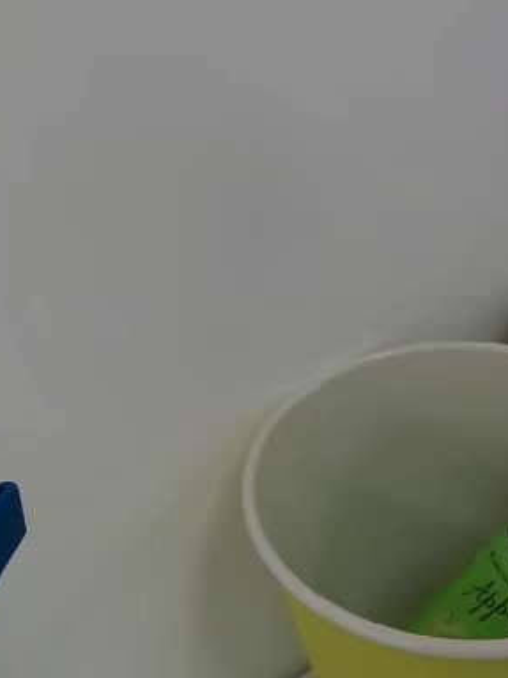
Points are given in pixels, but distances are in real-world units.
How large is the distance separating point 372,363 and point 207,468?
0.377ft

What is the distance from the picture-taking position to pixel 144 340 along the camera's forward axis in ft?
1.13

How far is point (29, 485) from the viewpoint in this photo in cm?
34.6

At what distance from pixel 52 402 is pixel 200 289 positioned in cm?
8.9

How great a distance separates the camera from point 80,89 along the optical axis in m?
0.29

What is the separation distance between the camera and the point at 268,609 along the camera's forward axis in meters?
0.47

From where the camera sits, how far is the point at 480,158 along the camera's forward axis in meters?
0.41

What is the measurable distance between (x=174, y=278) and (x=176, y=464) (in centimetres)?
10.6

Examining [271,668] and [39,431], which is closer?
[39,431]

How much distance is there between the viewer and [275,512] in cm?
37.0

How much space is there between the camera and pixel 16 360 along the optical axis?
0.32 metres

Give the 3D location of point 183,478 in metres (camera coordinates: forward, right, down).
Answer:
(0.389, -0.039, 0.076)

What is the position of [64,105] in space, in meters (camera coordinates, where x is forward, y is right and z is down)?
(0.288, -0.079, -0.097)

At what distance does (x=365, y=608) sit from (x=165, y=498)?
0.556 feet

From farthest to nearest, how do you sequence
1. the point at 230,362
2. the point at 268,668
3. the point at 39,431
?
the point at 268,668
the point at 230,362
the point at 39,431

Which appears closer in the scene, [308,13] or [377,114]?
[308,13]

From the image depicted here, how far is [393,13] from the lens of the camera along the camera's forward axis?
344 millimetres

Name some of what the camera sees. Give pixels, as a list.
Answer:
- PET bottle (498, 583)
